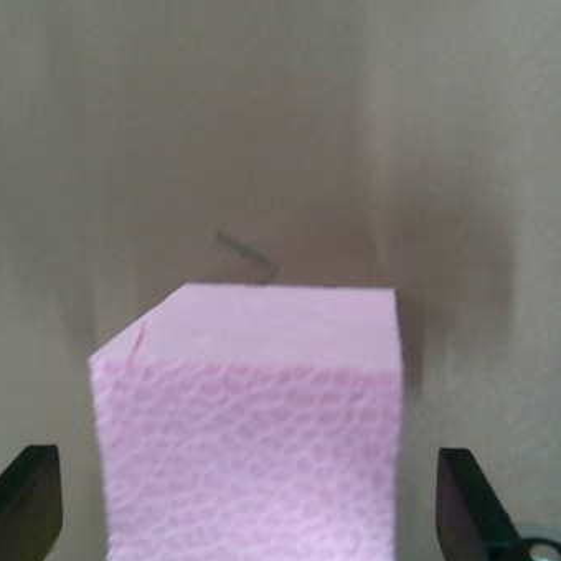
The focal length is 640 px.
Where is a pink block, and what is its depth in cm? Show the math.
Pixel: (248, 400)
Opposite edges: (103, 457), (395, 457)
Size in pixels = 395 - 103 = 292 px
True size ≈ 5.6 cm
Depth = focal length * true size / size in pixels = 640 * 5.6 / 292 = 12.3 cm
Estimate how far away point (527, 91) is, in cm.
16.1
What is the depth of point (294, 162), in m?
0.173
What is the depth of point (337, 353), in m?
0.124
